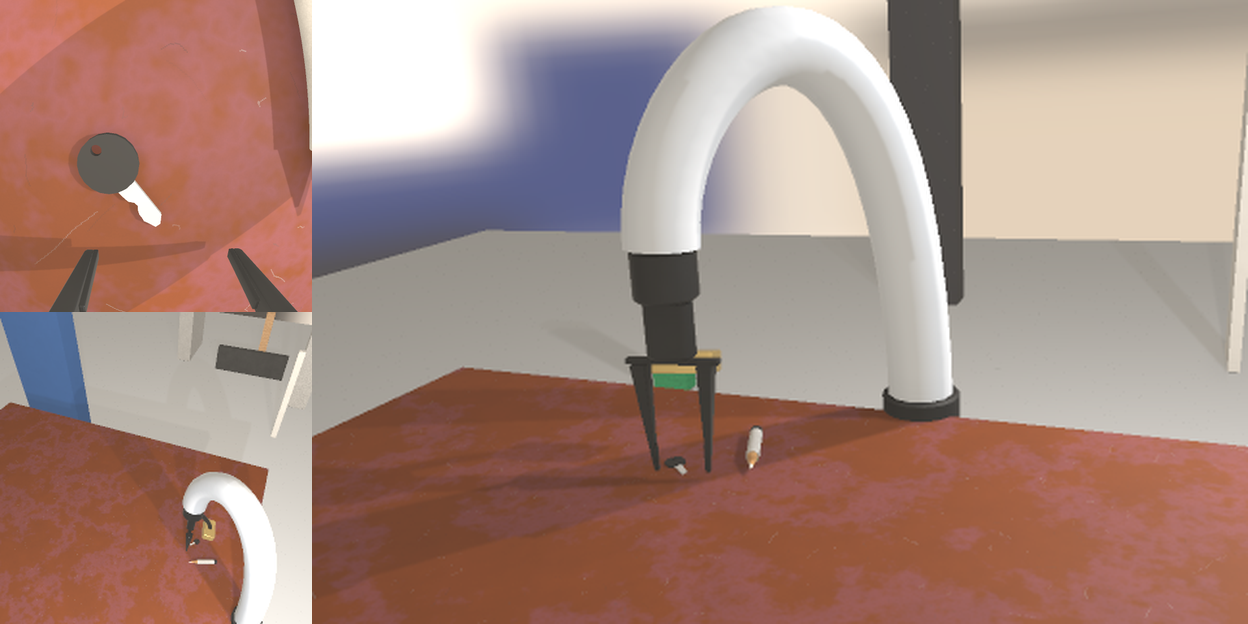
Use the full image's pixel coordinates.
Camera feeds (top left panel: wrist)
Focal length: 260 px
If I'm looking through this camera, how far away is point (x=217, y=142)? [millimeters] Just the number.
94
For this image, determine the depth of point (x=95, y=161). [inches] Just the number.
3.5
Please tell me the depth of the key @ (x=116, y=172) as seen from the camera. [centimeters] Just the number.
9.2
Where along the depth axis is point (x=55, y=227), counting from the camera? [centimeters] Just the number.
10.0
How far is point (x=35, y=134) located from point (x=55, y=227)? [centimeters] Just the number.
3.9
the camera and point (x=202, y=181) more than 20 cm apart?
nope
